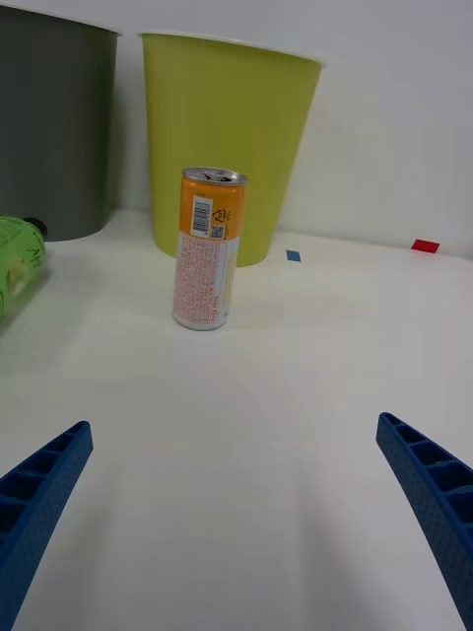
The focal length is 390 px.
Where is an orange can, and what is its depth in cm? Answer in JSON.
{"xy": [212, 211], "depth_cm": 29.2}
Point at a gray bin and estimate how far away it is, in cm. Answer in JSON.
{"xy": [56, 91], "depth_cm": 38.9}
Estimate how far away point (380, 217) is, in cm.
61.9
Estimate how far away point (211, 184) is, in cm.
28.3
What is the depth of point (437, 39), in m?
0.489
